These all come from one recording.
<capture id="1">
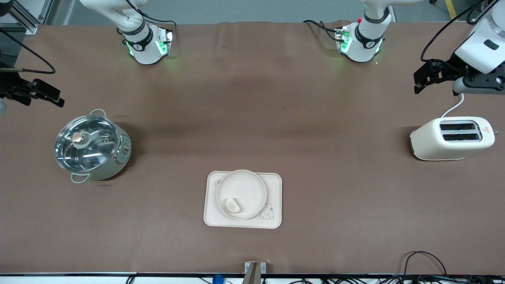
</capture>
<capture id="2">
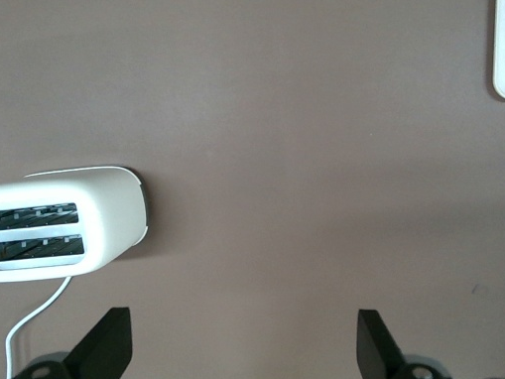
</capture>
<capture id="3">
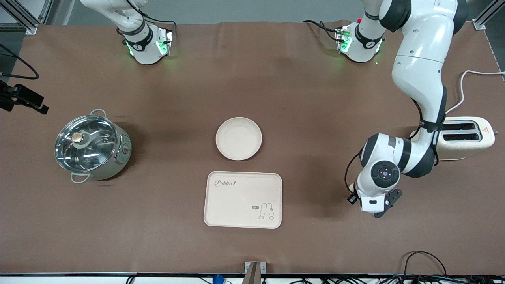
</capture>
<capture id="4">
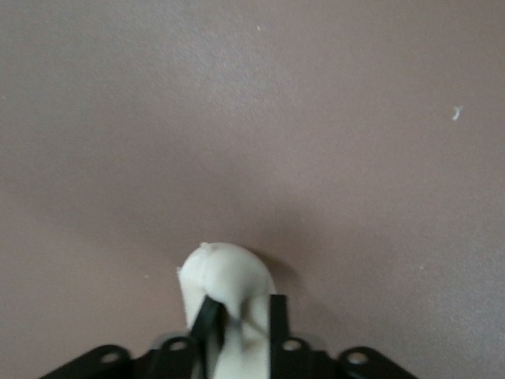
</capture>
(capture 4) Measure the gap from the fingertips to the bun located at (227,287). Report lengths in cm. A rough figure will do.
3 centimetres
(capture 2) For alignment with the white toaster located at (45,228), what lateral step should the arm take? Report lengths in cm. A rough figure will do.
28 centimetres to the left
